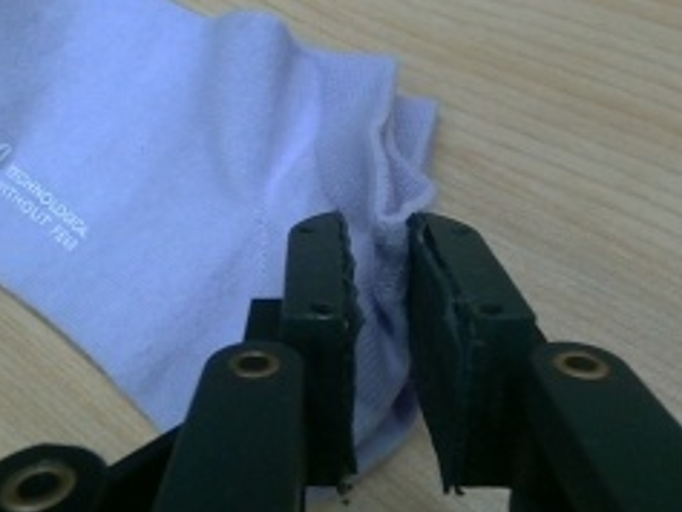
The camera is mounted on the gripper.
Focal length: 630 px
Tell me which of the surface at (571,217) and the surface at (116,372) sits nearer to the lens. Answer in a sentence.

Between the surface at (571,217) and the surface at (116,372), the one more in the foreground is the surface at (116,372).

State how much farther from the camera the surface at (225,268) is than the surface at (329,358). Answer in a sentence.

Along the optical axis, the surface at (225,268) lies beyond the surface at (329,358) by 3.9 centimeters.

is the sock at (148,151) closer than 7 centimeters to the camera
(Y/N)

N

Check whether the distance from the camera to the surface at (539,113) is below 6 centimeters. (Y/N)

N

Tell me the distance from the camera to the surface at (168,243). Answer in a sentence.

The distance between the lens and the surface at (168,243) is 12.0 centimeters.

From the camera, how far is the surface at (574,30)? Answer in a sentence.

The camera's distance to the surface at (574,30) comes out to 15.8 centimeters.

